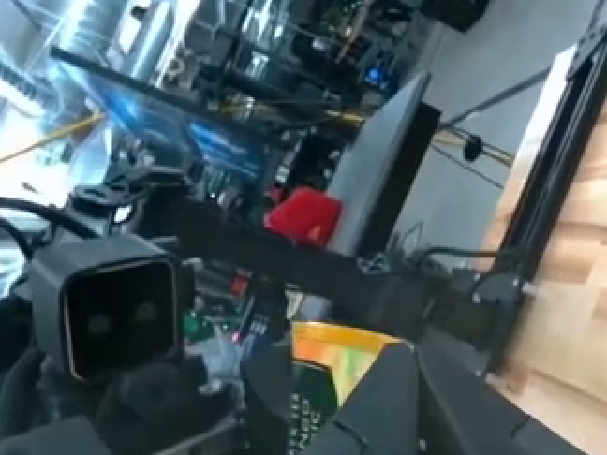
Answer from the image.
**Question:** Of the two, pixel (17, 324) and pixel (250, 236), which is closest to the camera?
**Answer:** pixel (17, 324)

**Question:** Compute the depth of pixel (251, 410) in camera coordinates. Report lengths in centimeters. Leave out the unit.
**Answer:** 22.8

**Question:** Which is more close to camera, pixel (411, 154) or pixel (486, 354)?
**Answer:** pixel (486, 354)

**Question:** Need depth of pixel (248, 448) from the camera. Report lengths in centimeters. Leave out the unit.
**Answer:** 23.4

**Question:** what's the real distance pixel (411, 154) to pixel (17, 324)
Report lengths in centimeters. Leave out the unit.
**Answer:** 80.0

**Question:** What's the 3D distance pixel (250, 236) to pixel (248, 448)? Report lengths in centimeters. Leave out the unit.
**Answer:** 36.8

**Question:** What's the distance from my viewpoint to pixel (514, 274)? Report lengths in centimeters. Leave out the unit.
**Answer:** 65.9

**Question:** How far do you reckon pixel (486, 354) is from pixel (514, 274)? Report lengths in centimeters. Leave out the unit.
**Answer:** 9.6

